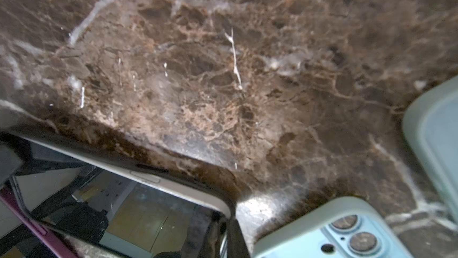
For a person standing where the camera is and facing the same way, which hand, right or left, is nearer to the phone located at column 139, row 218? Left
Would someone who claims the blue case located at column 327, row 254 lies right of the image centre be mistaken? No
